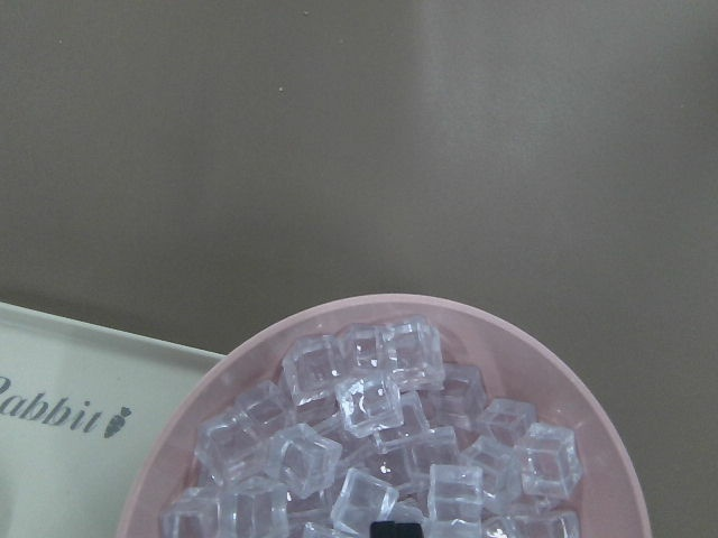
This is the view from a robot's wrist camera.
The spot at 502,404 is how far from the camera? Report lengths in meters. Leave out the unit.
0.249
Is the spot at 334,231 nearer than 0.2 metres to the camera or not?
no
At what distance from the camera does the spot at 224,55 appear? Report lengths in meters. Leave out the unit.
0.324
